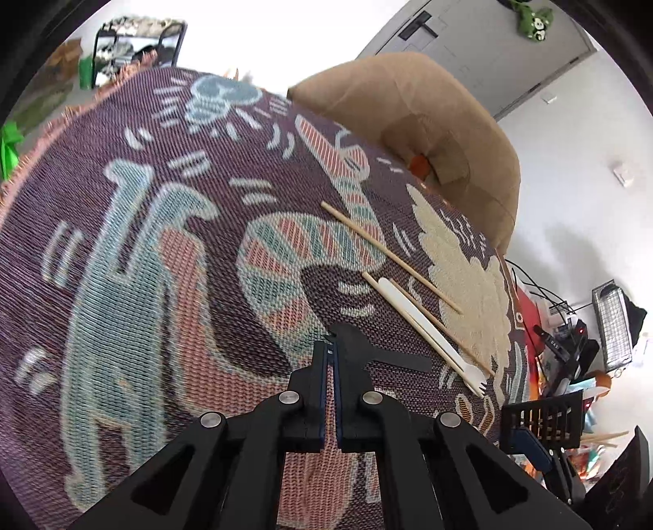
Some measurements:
Estimate depth: the point at x=203, y=242. Measure in mm. Leave out the unit. 135
Would you say the point at x=289, y=213 or the point at x=146, y=239 is farther from the camera? point at x=289, y=213
When you look at this picture and think about how far things are from the camera, which would you say is nearer, the point at x=449, y=144 or the point at x=443, y=359? point at x=443, y=359
Along the viewing direction, how far away is the point at x=165, y=147, in mm? Leave out the unit. 138
How far is it from the point at x=146, y=239 over to the point at x=165, y=147, in mm? Leave out the unit. 82
I want to know how far the point at x=168, y=96 is from the camera. Measure in mm. Leave out the unit. 152
